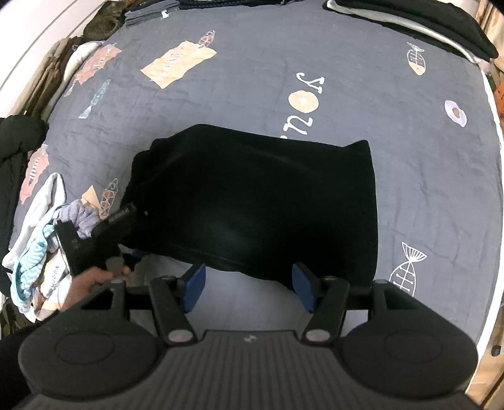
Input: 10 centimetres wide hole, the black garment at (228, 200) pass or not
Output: No
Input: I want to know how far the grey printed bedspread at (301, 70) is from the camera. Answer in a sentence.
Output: The camera is separated from the grey printed bedspread at (301, 70) by 45.3 centimetres.
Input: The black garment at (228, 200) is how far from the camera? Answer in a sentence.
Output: From where the picture was taken, the black garment at (228, 200) is about 34.5 centimetres away.
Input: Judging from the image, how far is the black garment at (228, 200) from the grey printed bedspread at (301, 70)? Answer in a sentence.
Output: The Euclidean distance from the black garment at (228, 200) to the grey printed bedspread at (301, 70) measures 35.3 centimetres.
